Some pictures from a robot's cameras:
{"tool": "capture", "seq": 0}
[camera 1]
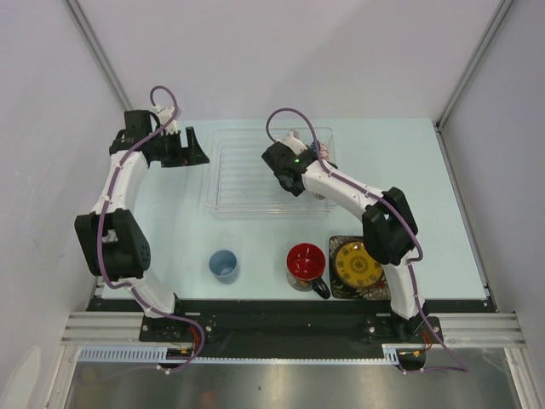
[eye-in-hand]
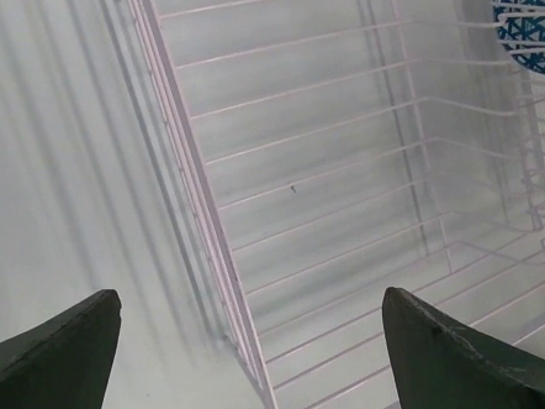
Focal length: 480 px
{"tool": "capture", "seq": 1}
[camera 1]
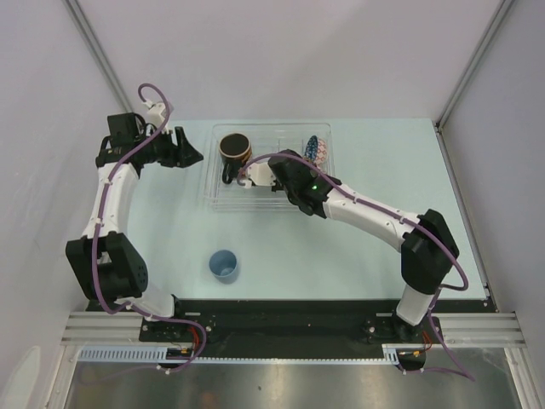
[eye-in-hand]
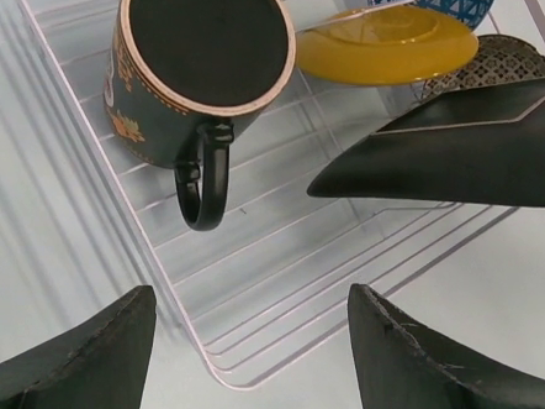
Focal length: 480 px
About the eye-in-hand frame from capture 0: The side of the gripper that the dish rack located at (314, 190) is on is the right.
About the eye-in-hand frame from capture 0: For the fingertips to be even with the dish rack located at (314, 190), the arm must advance 6.9 inches.
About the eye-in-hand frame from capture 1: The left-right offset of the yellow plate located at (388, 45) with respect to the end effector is 3.8 inches right.
